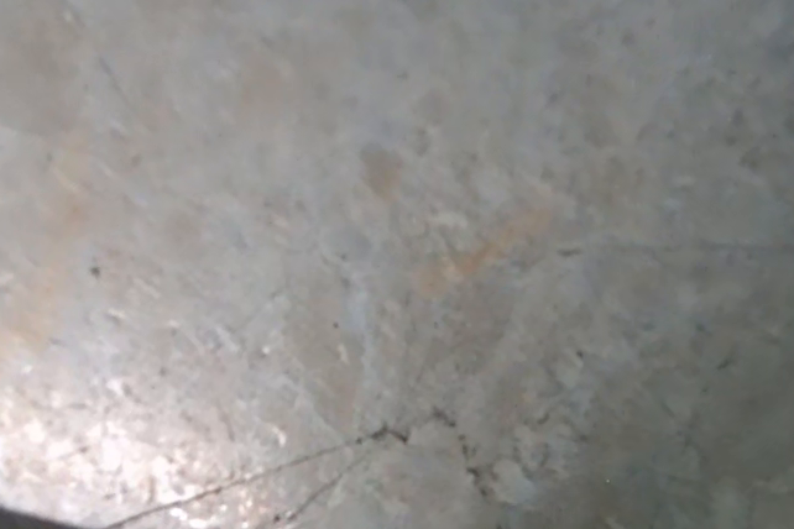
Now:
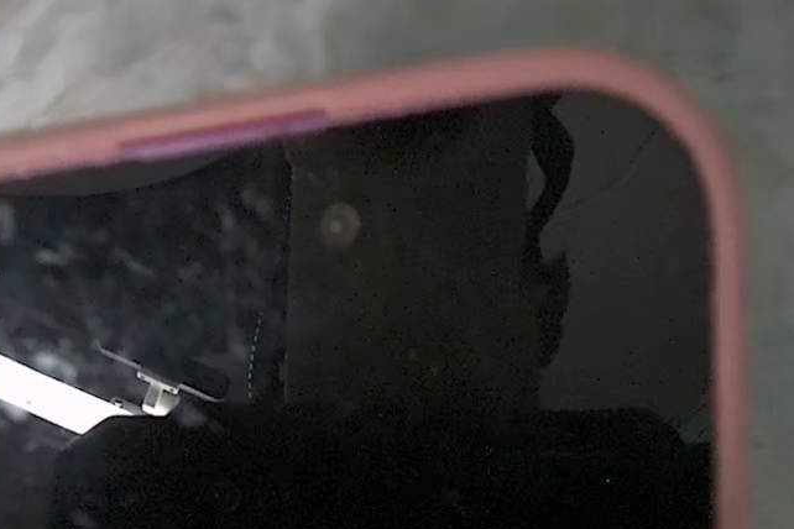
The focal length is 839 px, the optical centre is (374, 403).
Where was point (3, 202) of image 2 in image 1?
moved
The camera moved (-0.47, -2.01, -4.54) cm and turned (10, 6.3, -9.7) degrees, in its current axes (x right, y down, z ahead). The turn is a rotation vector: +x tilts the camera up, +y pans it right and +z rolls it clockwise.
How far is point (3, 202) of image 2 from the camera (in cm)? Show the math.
In image 1: it moved, so can't triangulate
Estimated depth ~ 6.5 cm
